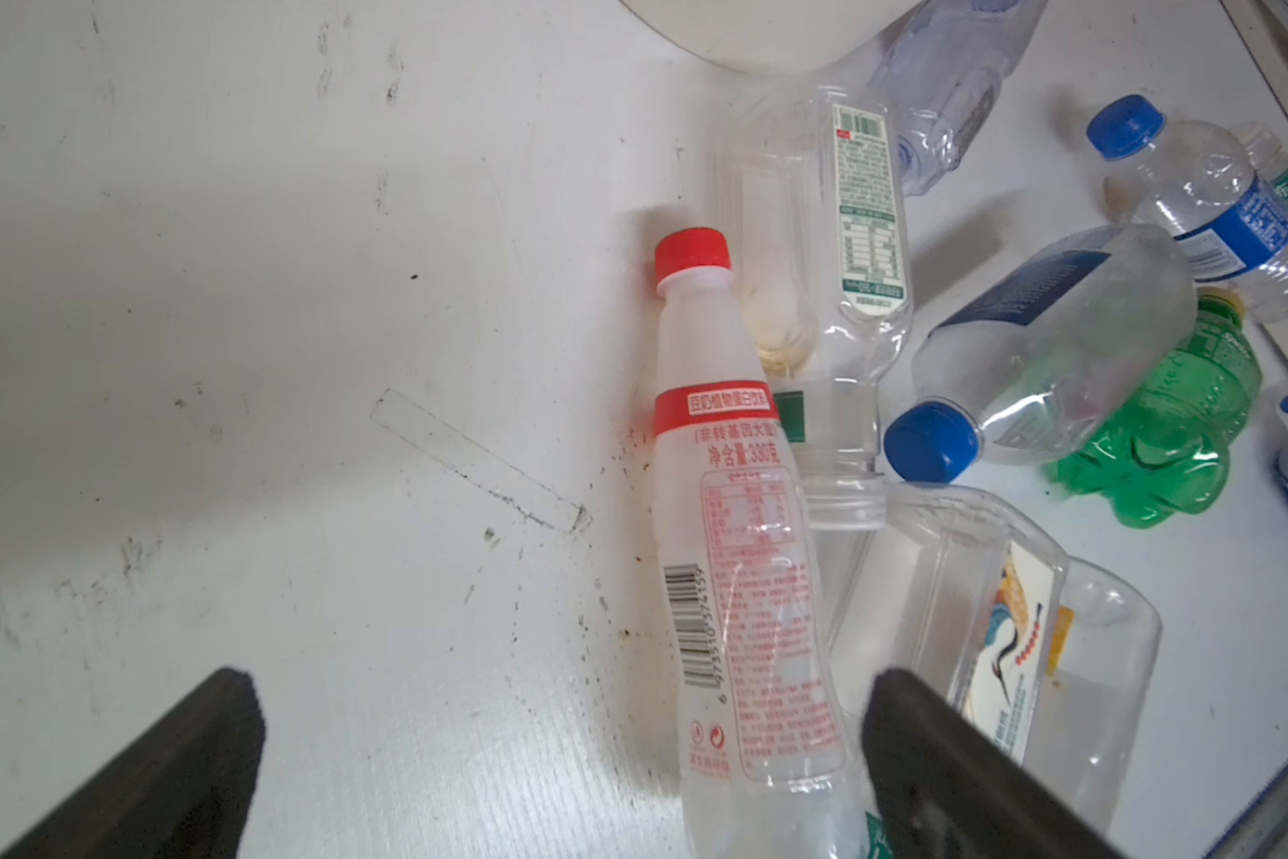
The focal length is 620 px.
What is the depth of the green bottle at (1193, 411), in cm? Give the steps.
Physical size: about 10.4 cm
Edges: (1112, 505), (1250, 346)
Apparent size = sqrt((1250 - 1112)^2 + (505 - 346)^2) = 211 px
Distance = focal length * physical size / apparent size = 620 * 10.4 / 211 = 30.6 cm
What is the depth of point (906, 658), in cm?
22.4
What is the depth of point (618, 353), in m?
0.25
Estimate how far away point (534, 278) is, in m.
0.24
